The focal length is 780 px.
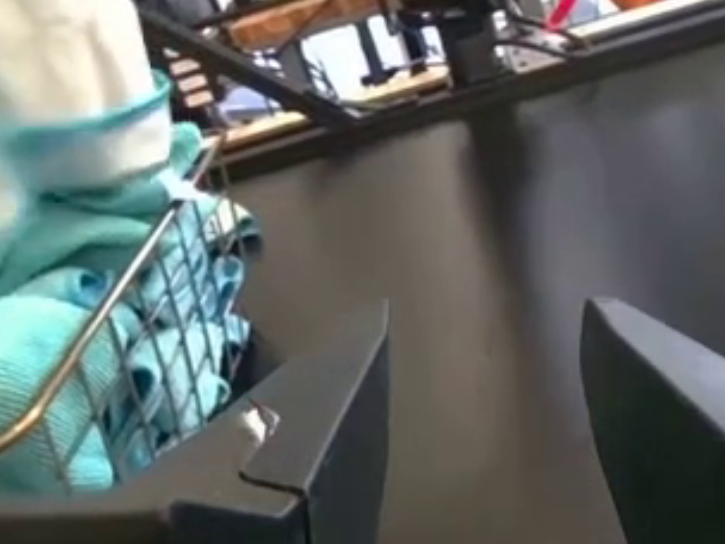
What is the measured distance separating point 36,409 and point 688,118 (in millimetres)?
490

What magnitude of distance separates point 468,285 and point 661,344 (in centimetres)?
37.1

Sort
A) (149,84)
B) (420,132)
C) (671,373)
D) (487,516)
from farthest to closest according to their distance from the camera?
(420,132) > (149,84) > (487,516) > (671,373)

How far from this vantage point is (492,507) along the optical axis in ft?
0.997

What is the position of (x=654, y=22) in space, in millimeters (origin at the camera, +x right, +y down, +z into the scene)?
(292, -249, 733)

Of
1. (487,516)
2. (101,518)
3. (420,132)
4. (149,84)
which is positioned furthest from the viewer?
(420,132)

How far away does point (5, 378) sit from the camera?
0.250 meters

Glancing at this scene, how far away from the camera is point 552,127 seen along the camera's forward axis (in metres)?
0.637

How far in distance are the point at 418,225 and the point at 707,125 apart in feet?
0.733

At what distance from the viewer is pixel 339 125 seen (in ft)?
2.529

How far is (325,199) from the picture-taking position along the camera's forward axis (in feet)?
2.187

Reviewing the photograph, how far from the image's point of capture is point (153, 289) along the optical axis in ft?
1.143

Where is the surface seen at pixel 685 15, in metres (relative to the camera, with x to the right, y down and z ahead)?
(0.321, -0.254, 0.723)

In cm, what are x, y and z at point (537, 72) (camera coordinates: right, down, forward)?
(16.7, -18.9, 71.2)

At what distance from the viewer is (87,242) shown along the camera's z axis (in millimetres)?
325

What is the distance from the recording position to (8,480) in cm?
25.2

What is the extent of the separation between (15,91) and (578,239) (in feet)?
1.009

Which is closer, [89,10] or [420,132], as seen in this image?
[89,10]

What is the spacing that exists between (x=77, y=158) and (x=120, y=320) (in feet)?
0.230

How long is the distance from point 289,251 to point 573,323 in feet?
0.868

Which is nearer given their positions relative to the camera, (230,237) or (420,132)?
(230,237)

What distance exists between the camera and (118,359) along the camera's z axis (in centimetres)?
30.6

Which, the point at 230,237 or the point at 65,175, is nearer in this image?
the point at 65,175
